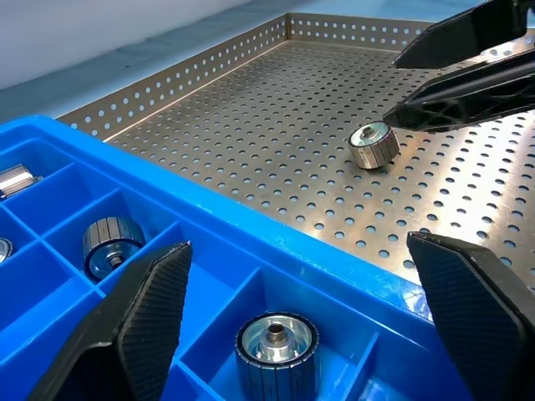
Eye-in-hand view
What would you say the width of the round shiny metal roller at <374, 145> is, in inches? Looks like 1.4 in.
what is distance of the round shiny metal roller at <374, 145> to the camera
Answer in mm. I'd estimate 255 mm.
